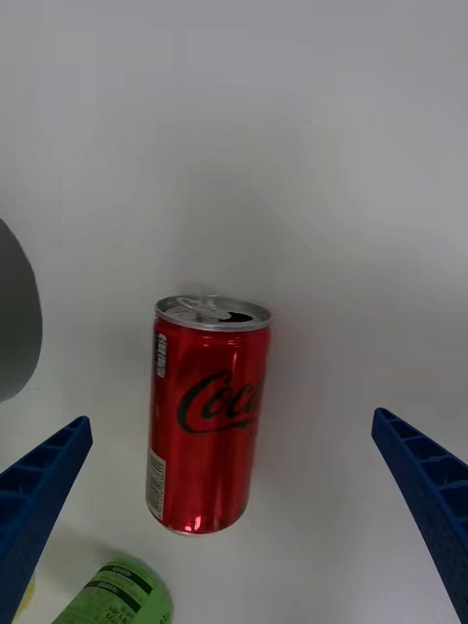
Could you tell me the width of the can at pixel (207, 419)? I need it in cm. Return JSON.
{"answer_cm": 4.9}
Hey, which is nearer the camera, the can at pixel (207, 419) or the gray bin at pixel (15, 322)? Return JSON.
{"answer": "can"}
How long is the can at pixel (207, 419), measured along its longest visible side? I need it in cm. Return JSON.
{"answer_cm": 11.2}
